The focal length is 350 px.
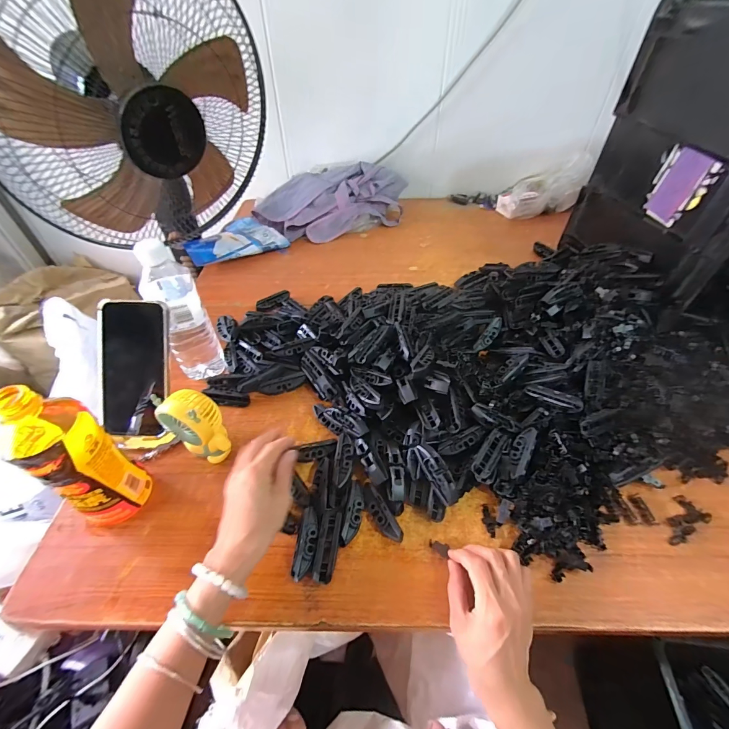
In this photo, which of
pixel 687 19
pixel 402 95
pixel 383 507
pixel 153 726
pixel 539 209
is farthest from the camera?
pixel 402 95

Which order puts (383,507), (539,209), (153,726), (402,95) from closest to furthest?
(153,726) < (383,507) < (539,209) < (402,95)

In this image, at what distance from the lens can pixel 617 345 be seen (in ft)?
1.630

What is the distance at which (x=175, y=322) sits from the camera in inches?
18.41

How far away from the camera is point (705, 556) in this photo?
1.218 ft

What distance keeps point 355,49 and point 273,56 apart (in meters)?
0.232

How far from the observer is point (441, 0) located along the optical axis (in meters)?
0.898

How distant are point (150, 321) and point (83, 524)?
0.248 m

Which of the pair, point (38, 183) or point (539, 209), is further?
point (539, 209)

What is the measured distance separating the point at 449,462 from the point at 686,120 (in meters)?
0.602

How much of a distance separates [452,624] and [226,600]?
206mm

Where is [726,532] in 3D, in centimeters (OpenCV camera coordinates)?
(39.7, 18.5, 38.4)

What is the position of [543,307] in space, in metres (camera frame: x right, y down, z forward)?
(0.288, -0.092, 0.562)

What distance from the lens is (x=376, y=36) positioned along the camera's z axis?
3.010 ft

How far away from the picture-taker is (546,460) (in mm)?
410

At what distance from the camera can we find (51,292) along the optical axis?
3.460 ft

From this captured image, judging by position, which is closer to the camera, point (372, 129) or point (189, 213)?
point (189, 213)

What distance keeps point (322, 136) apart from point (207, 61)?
54.9 centimetres

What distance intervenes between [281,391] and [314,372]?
58 millimetres

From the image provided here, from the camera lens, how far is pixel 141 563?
376mm

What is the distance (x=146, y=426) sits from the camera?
1.607 ft

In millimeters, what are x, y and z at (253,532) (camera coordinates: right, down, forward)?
(-101, 152, 318)

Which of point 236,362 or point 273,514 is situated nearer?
point 273,514
